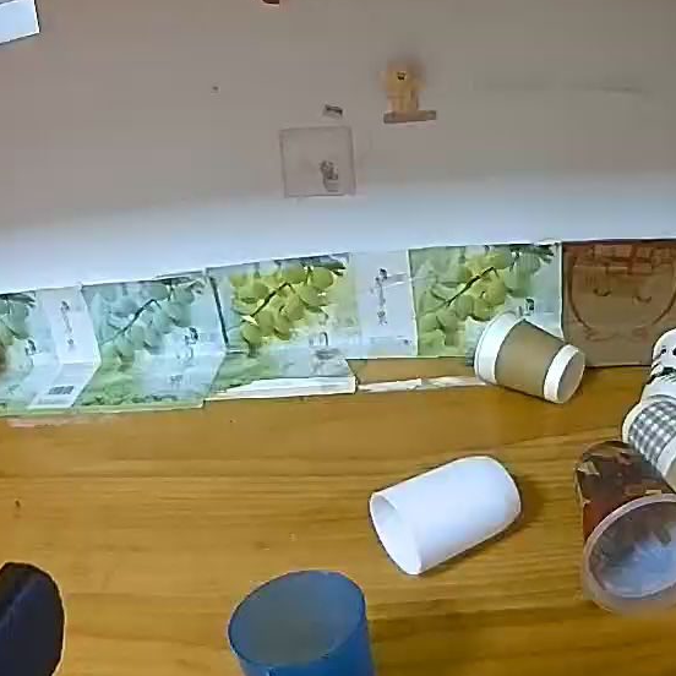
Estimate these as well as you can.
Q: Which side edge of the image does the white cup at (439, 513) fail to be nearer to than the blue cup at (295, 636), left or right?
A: left
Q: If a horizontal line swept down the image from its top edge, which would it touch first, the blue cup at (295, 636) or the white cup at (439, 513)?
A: the white cup
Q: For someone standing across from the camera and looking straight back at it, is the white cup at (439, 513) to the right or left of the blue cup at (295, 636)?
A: left
